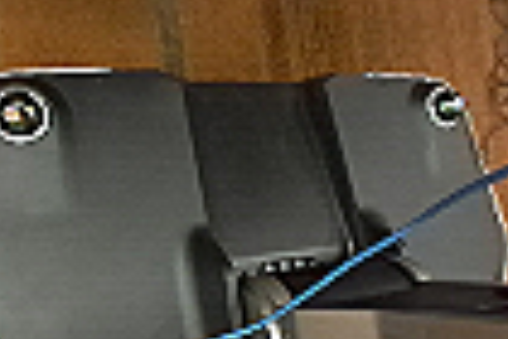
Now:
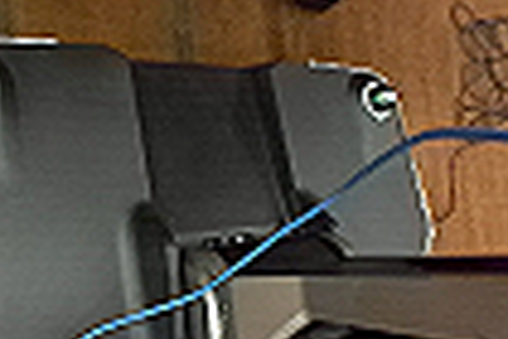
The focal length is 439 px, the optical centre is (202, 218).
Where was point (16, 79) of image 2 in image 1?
[74, 109]
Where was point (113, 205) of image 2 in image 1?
[170, 231]
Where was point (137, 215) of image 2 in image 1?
[194, 240]
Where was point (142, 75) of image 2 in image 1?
[195, 96]
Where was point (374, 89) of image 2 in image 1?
[438, 98]
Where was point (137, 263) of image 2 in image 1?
[196, 291]
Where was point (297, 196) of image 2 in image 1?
[360, 216]
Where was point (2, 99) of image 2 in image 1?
[60, 129]
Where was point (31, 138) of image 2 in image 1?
[88, 166]
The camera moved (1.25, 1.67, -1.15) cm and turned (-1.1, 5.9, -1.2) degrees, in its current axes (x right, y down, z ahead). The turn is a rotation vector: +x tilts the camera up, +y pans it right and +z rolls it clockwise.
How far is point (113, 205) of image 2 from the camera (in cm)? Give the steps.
Same point in image 1: (170, 231)
Lens distortion: small
Corrected for the turn = (170, 231) rotated by (1.1, -5.9, 1.2) degrees = (124, 222)
Shift in y = 222 − 205 = 17 px
Pixels from centre = 222 − 218 = 4 px
Depth = (focal length × move down − pixels from centre × move ahead) ÷ shift = (439 × 1.67 − 4 × (-1.15)) ÷ 17 = (733.13 − (-4.6)) ÷ 17 = 737.73 ÷ 17 = 43.4 cm
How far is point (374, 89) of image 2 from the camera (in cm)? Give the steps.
Same point in image 1: (438, 98)
Lens distortion: small
Corrected for the turn = (438, 98) rotated by (1.1, -5.9, 1.2) degrees = (386, 99)
Shift in x = 386 − 374 = 12 px
Pixels from centre = 386 − 202 = 184 px
Depth = (focal length × move right − pixels from centre × move ahead) ÷ shift = (439 × 1.25 − 184 × (-1.15)) ÷ 12 = (548.75 − (-211.6)) ÷ 12 = 760.35 ÷ 12 = 63.4 cm
